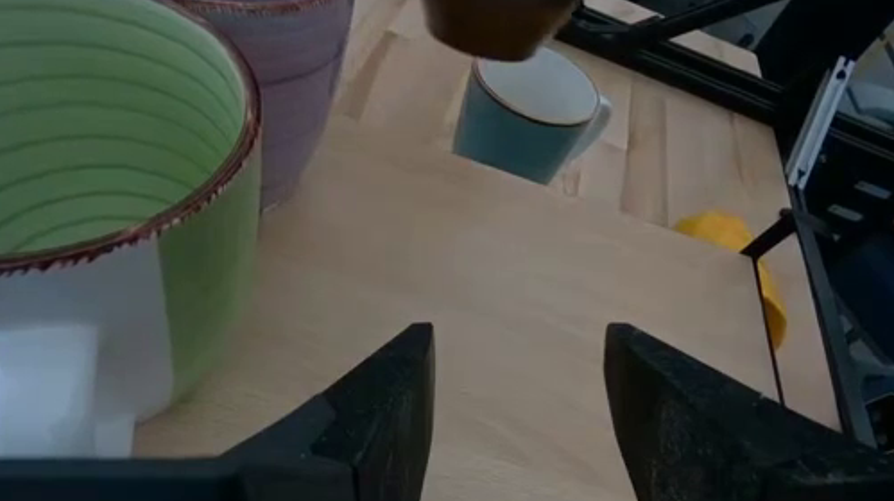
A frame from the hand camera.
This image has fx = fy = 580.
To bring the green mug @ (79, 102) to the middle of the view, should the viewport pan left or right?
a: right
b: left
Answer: b
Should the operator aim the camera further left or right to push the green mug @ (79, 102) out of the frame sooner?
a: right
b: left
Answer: a
